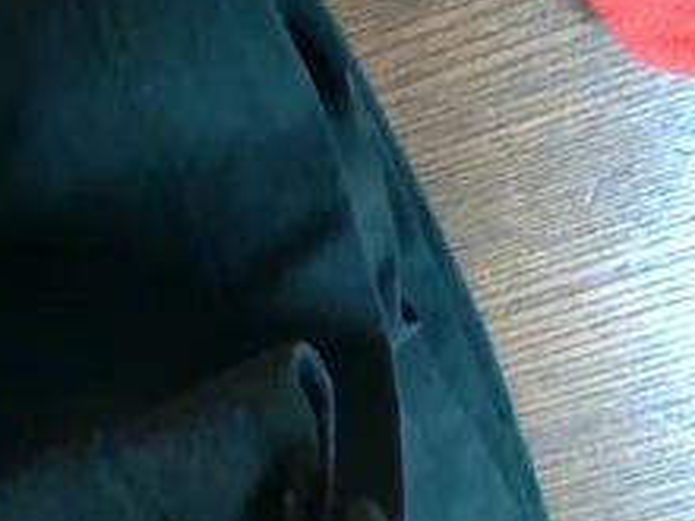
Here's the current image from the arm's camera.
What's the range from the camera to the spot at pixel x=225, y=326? The distance between the lens and the spot at pixel x=225, y=326 is 16.2 cm.
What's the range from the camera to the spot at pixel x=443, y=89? The distance between the lens and the spot at pixel x=443, y=89 is 16.9 cm.
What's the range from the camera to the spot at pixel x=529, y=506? The distance between the lens and the spot at pixel x=529, y=506 is 19.6 cm.
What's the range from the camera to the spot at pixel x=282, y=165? The distance between the lens and the spot at pixel x=282, y=165 is 15.2 cm.
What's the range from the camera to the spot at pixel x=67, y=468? The distance between the lens and the spot at pixel x=67, y=468 is 14.0 cm.
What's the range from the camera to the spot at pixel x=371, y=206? The distance between the lens and the spot at pixel x=371, y=206 is 16.0 cm.
